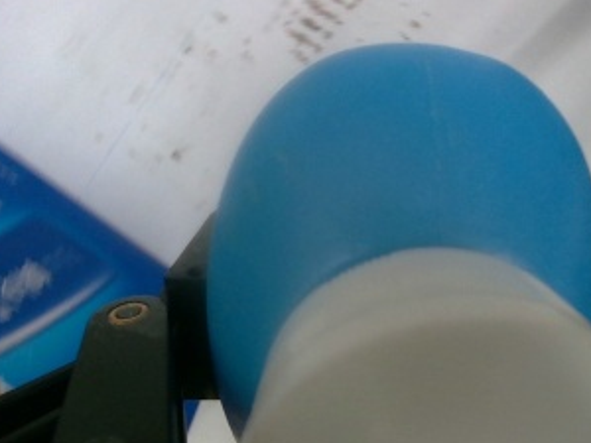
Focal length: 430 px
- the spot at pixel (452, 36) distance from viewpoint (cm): 28.6
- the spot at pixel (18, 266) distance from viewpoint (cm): 25.6
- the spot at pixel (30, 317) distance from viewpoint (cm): 23.7
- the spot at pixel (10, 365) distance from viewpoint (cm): 21.2
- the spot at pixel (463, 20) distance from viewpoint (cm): 28.3
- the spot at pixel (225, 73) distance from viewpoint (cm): 30.5
